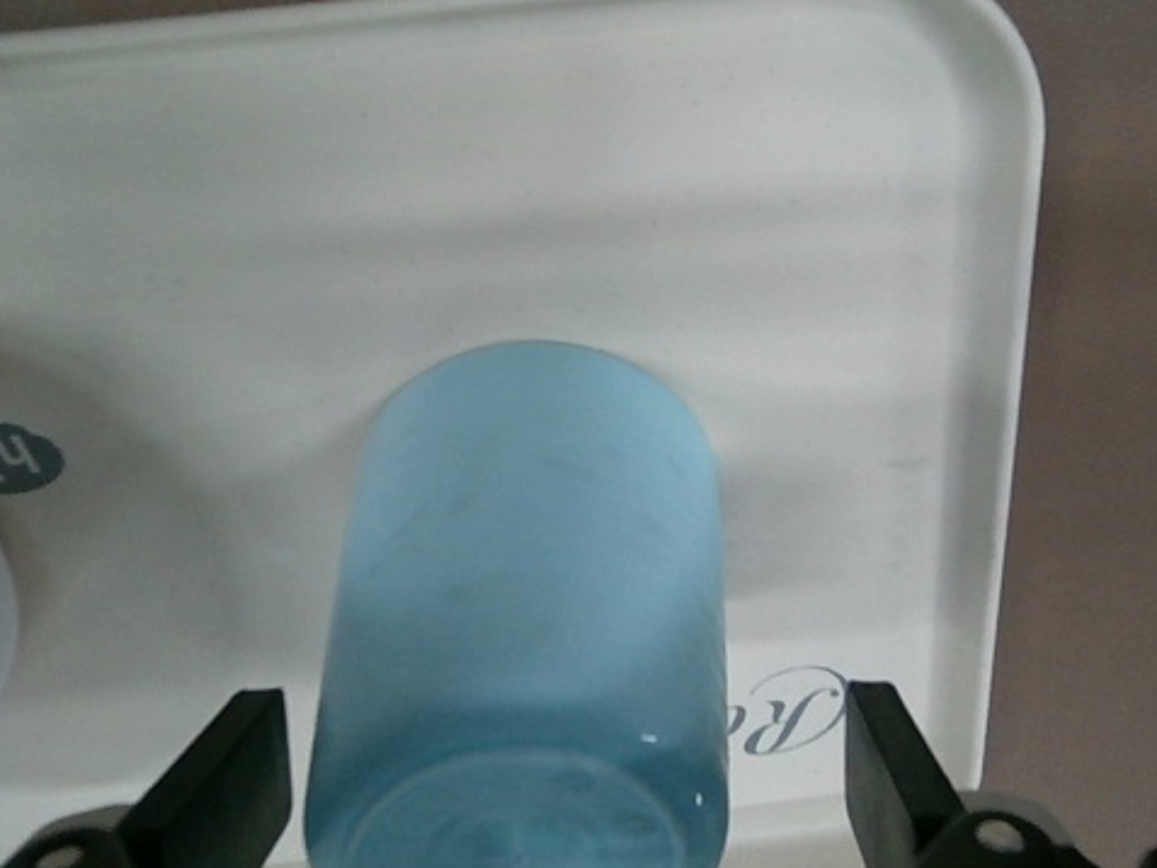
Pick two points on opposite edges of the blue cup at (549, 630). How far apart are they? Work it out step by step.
Physical size: about 5.8 cm
Endpoints: (331, 630), (724, 630)
Size in pixels = 724 - 331 = 393 px
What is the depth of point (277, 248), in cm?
16.9
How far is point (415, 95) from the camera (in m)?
0.160
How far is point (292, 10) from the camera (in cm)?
15.3
